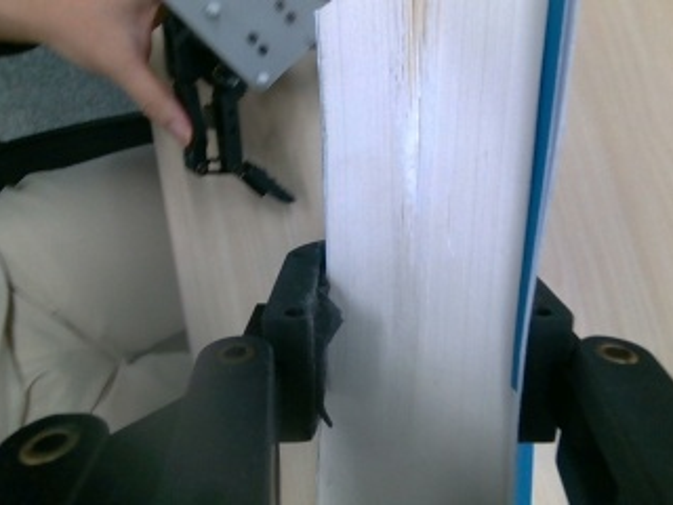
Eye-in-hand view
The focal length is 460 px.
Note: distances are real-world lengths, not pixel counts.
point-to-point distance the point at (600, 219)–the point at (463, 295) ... 11.5 in
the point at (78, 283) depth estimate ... 15.3 in
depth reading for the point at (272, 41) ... 8.7 in
